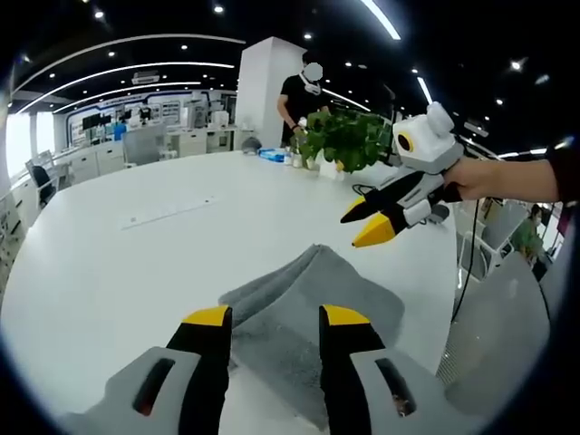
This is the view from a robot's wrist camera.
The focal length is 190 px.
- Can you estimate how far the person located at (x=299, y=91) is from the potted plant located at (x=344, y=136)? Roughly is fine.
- 110 centimetres
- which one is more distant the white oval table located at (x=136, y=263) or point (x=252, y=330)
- The white oval table located at (x=136, y=263)
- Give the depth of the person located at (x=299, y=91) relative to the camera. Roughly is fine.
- 138 centimetres
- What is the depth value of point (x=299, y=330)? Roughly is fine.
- 17 centimetres
